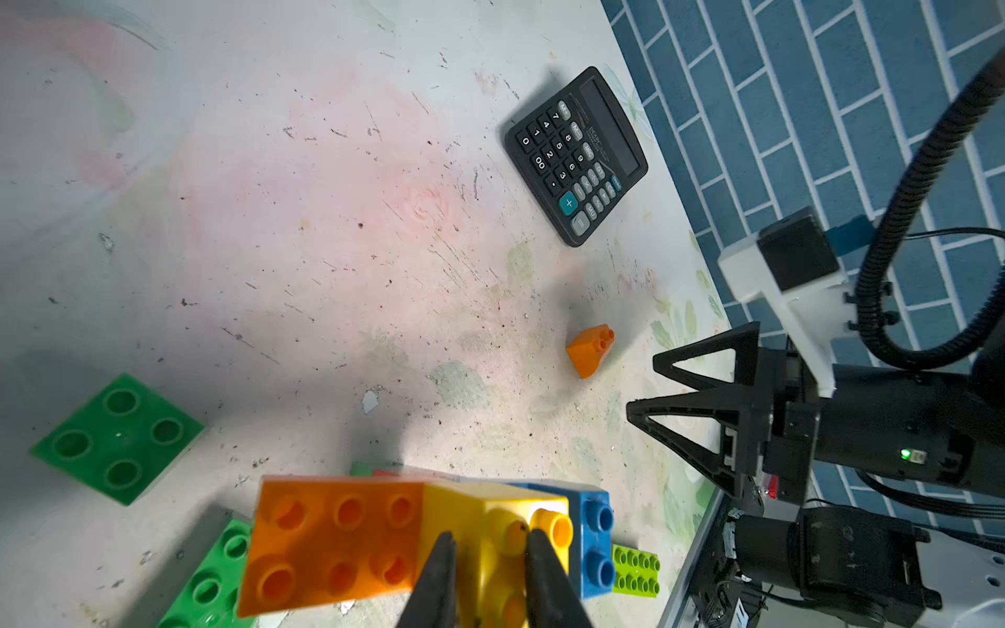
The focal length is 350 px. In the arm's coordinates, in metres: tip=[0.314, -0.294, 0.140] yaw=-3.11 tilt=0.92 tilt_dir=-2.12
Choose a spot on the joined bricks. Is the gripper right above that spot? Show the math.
Joined bricks: at (413, 516)
Spot straight below the gripper: (491, 536)
Offset right in the image ≈ -0.012 m
Offset up in the image ≈ 0.002 m
Image right, in the arm's axes = (cos(yaw), sin(yaw)) = (cos(-3.11), sin(-3.11)) = (-1.000, -0.032)
Image up, in the arm's axes = (-sin(yaw), cos(yaw)) = (0.032, -1.000)
Move = offset right × image right + offset up × image up = -0.012 × (-1.000, -0.032) + 0.002 × (0.032, -1.000) = (0.012, -0.002) m
New position = tip + move = (0.314, -0.294) + (0.012, -0.002) = (0.326, -0.296) m
Distance to move = √(0.012² + (-0.002)²) = 0.012 m
Lined up (within 0.02 m)? 0.012 < 0.02, so yes
